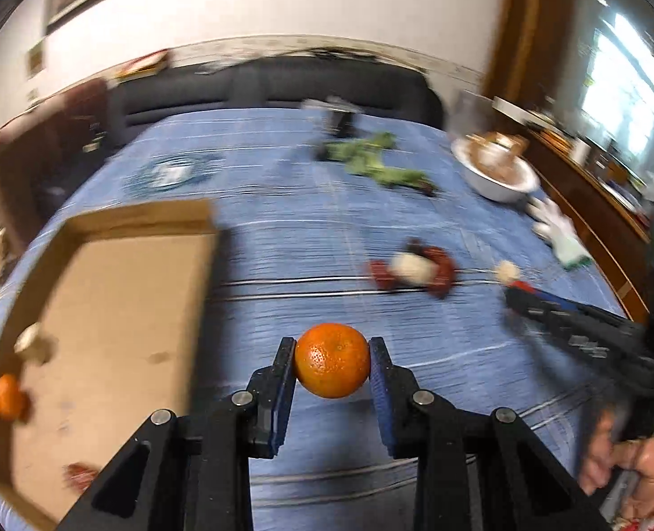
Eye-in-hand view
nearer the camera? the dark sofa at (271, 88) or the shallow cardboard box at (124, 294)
shallow cardboard box
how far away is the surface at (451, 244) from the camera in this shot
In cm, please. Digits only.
28.9
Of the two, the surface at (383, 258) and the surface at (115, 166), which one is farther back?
surface at (115, 166)
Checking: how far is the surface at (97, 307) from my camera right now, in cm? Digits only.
17.9
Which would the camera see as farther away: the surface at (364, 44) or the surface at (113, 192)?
surface at (364, 44)
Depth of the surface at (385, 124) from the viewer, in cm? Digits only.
56.7
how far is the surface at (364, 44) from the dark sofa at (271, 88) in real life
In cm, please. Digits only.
57.8
